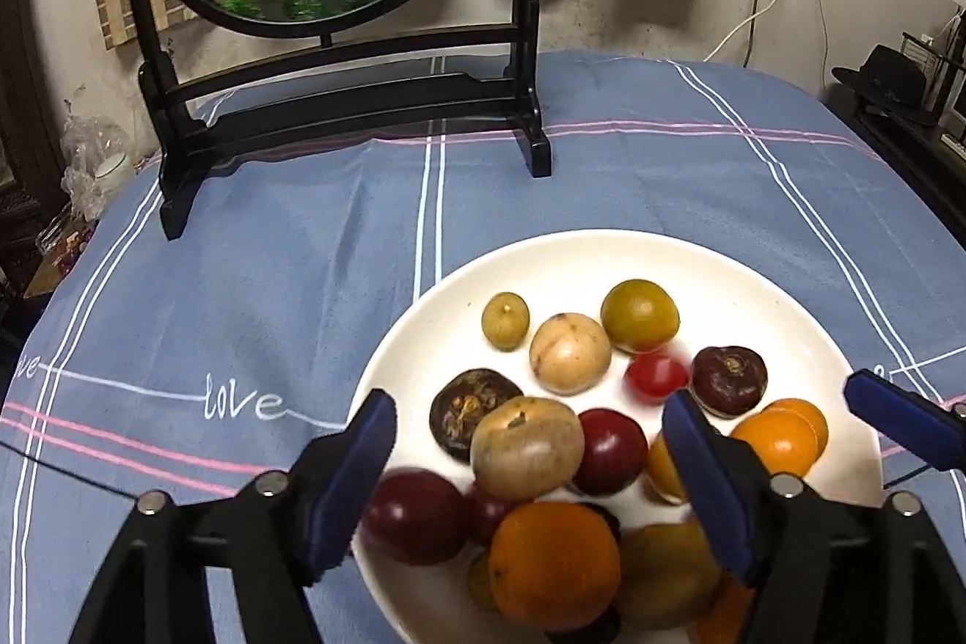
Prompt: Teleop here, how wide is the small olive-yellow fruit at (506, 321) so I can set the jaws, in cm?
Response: 2.5 centimetres

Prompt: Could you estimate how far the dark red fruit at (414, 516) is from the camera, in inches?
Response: 5.3 inches

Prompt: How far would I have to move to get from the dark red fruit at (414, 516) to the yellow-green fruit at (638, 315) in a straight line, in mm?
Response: 140 millimetres

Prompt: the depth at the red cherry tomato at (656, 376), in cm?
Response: 19.9 centimetres

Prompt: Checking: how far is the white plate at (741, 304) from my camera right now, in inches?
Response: 9.5 inches

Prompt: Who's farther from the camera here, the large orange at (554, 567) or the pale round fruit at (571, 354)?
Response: the pale round fruit

